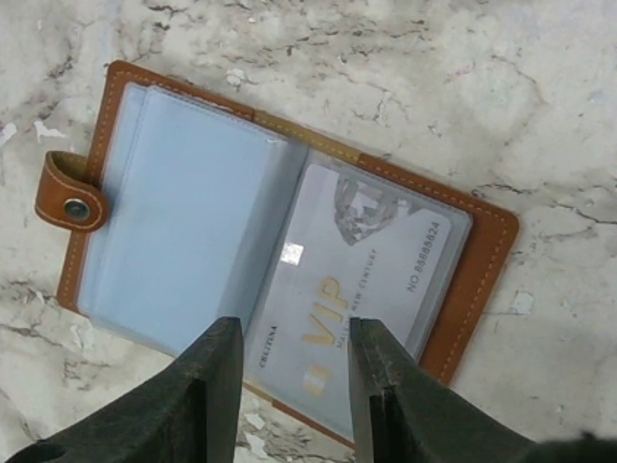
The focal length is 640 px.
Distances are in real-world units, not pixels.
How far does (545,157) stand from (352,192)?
63mm

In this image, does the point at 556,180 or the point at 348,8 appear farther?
the point at 348,8

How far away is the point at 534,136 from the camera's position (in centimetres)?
19.8

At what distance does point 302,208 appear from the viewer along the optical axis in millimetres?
223

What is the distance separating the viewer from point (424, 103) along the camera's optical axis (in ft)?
0.693

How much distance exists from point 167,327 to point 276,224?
62 millimetres

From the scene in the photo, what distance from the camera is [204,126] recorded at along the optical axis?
228 millimetres

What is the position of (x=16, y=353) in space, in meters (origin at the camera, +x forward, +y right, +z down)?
(0.310, -0.142, 0.060)

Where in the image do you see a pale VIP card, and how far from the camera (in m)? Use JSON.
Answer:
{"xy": [359, 268], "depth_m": 0.217}

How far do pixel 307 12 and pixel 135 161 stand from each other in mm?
82

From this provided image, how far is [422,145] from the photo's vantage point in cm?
21.3

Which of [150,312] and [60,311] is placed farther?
[60,311]

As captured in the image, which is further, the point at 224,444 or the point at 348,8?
the point at 348,8

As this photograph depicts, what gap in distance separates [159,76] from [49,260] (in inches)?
4.07

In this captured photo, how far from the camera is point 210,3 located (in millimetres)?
239

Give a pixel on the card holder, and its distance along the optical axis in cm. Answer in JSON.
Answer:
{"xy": [185, 210], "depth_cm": 23.5}

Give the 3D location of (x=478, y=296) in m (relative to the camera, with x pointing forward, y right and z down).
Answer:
(0.207, 0.056, 0.022)

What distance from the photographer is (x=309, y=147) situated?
8.86 inches

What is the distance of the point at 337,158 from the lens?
0.219 meters
